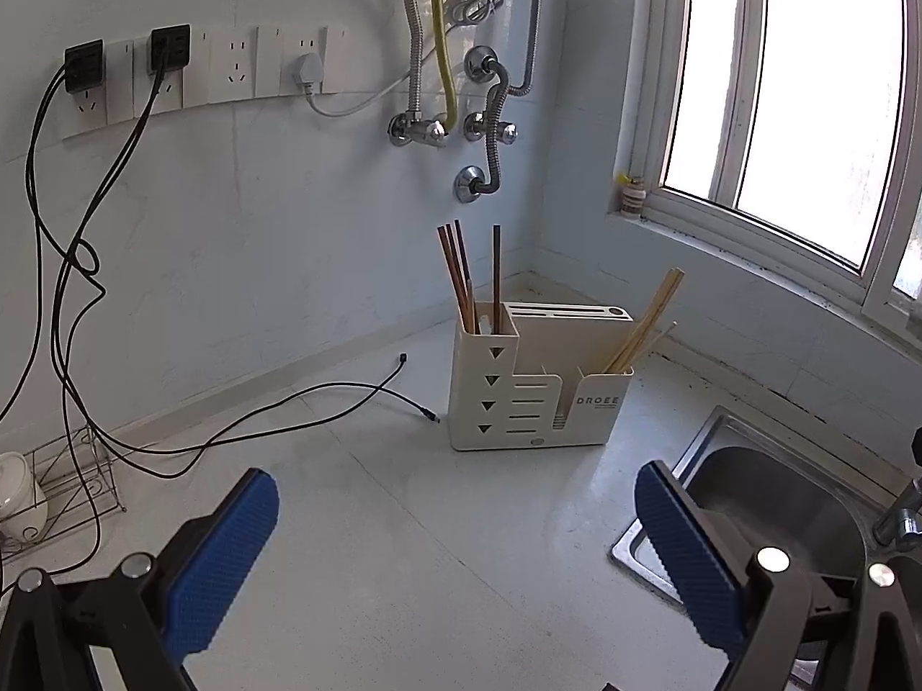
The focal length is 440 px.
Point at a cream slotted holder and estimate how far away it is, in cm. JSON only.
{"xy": [531, 384], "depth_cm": 49.1}
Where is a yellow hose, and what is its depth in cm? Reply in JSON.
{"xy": [447, 76], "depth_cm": 52.0}
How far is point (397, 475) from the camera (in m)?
0.503
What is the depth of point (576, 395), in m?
0.508
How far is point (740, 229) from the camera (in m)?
0.654
